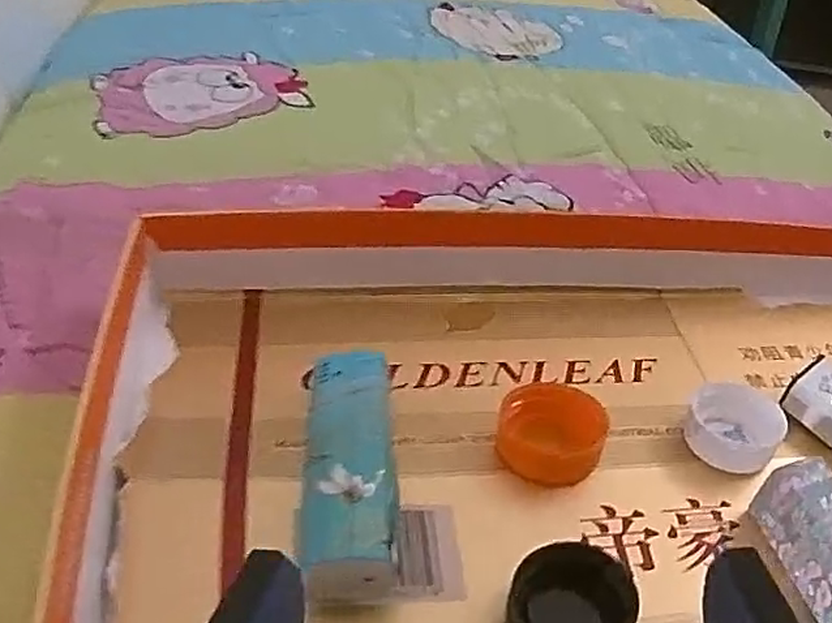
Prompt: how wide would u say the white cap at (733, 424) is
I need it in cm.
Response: 3.1

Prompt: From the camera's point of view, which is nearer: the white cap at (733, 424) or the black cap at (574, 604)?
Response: black cap

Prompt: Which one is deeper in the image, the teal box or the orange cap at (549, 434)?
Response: orange cap

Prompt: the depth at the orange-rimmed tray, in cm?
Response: 27.0

